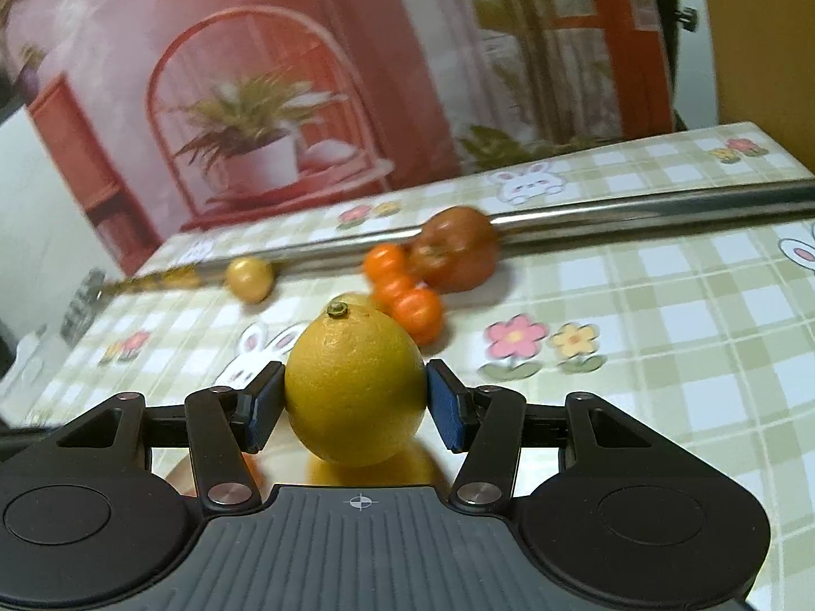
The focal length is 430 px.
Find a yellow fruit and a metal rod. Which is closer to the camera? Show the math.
Yellow fruit: at (354, 382), depth ≈ 11.9 cm
Metal rod: at (717, 210), depth ≈ 24.0 cm
Compare the depths: 11.9 < 24.0
Closer: yellow fruit
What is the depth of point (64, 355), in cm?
109.0
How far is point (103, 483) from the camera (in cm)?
5.1
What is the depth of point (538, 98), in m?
0.58
